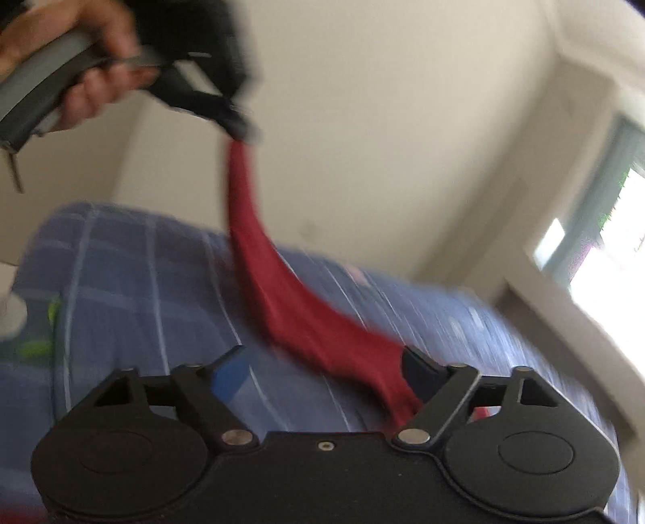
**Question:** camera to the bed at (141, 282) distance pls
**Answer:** Roughly 9.1in from the viewpoint.

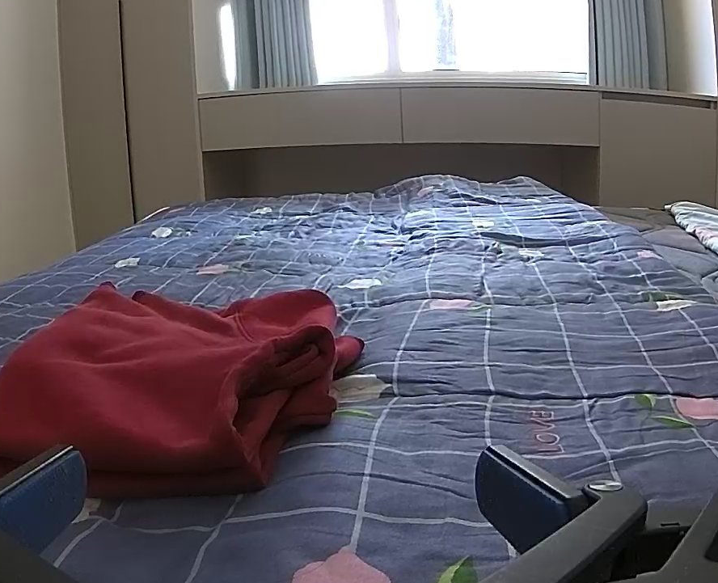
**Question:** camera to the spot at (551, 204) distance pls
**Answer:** Roughly 46.1in from the viewpoint.

